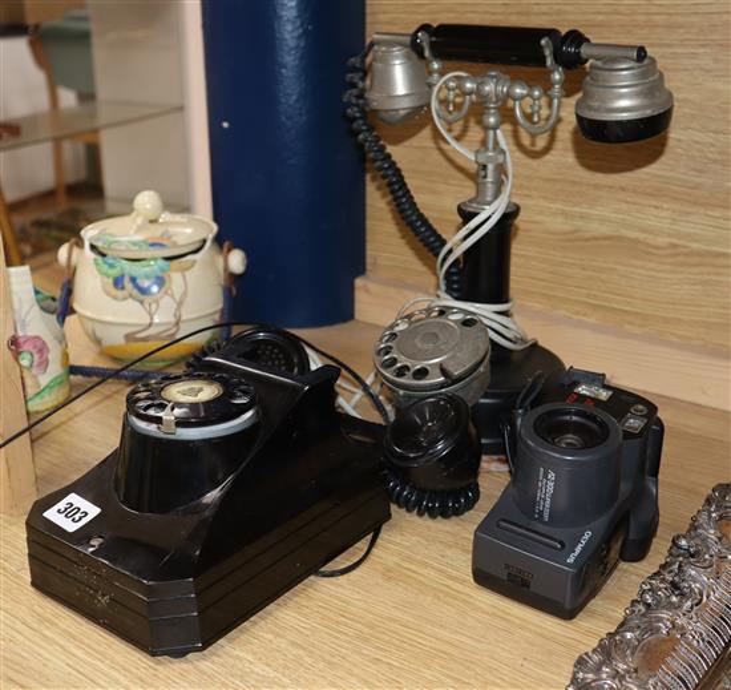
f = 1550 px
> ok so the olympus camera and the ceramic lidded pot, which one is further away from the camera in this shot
ceramic lidded pot
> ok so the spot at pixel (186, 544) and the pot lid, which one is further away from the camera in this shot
pot lid
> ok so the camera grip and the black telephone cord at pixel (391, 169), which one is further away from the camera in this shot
black telephone cord
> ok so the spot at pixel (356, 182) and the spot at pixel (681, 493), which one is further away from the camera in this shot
spot at pixel (356, 182)
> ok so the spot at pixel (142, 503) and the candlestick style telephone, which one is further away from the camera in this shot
candlestick style telephone
